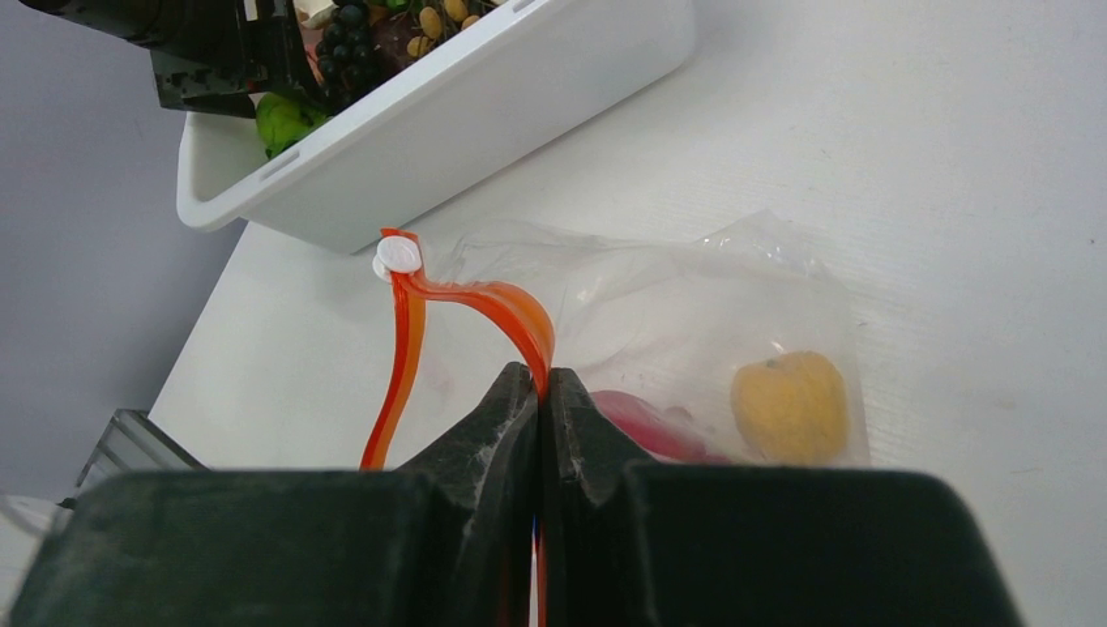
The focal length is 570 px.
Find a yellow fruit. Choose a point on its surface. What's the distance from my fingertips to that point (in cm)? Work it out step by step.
Where the fingertips would meet: at (539, 380), depth ≈ 14.9 cm
Yellow fruit: at (790, 408), depth ≈ 32.8 cm
Forward = object depth - fingertip depth = 32.8 - 14.9 = 17.9 cm
Right of the fingertips ≈ 14.3 cm
Down from the fingertips ≈ 3.8 cm
Total distance = √(forward² + right² + down²) = √(17.9² + 14.3² + 3.8²) = 23.2 cm
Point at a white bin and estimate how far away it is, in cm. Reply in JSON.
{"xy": [555, 58], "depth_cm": 37.7}
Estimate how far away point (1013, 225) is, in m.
0.311
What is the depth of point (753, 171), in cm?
38.8
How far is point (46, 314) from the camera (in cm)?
54.9
